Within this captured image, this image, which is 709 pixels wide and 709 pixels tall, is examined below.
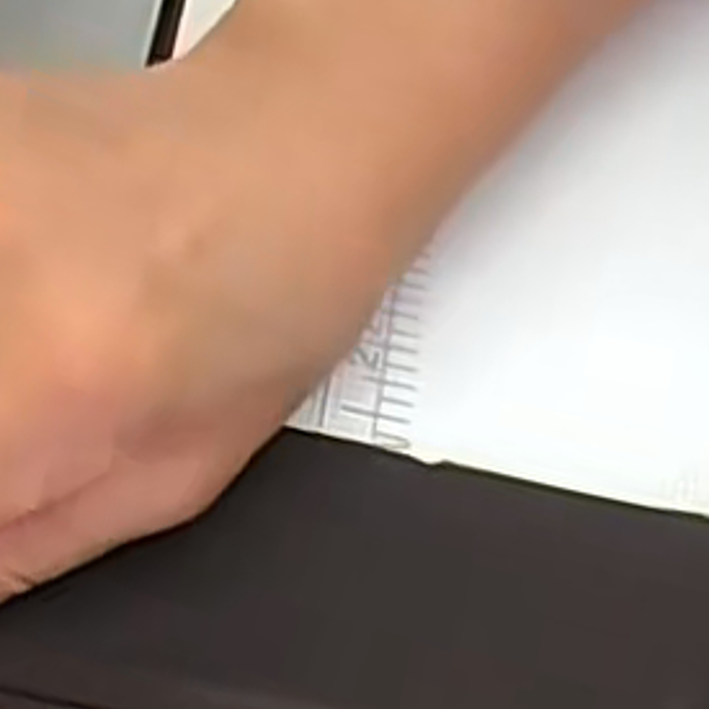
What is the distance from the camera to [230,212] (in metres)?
0.220

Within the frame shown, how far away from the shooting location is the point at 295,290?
22.4 centimetres

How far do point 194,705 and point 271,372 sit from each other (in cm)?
5.3

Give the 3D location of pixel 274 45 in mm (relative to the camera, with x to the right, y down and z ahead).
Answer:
(-13, -50, 240)

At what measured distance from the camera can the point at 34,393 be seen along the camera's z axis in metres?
0.191

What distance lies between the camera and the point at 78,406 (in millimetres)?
194

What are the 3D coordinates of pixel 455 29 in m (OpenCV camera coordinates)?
(0.016, -0.053, 0.248)

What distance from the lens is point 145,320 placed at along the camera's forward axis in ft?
0.654

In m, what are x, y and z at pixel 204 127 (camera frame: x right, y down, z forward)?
(-0.022, -0.034, 0.226)

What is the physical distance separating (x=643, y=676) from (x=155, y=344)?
126mm

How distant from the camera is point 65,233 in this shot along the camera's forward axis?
0.199 metres

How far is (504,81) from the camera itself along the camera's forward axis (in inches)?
9.92

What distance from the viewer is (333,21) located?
0.793ft

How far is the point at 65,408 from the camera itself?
19.4 cm
